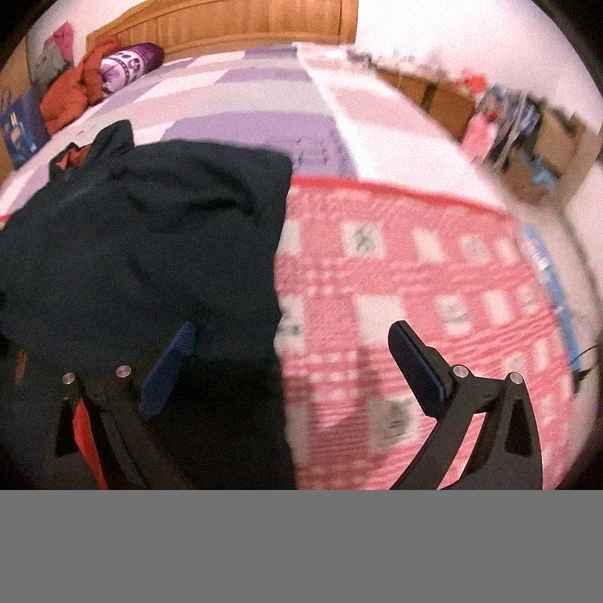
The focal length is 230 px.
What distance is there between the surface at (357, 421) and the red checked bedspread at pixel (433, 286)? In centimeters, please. Roughly 13.8 cm.
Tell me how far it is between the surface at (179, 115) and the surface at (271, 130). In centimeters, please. Roughly 24.2 cm.
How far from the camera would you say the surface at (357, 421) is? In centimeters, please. Roughly 12.1 cm.
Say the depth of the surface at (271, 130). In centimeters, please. Roughly 33.8 cm.
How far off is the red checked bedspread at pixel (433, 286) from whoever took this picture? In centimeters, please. Roughly 19.0 cm.
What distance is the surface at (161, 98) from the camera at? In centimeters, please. Roughly 51.4 cm.
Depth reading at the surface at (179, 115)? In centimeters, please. Roughly 39.3 cm.
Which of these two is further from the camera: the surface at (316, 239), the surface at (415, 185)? The surface at (415, 185).
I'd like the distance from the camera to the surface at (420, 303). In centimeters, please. Roughly 17.9 cm.
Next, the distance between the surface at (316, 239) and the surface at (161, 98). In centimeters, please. Roughly 71.7 cm.
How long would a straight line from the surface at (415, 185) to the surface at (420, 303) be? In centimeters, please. Roughly 18.5 cm.
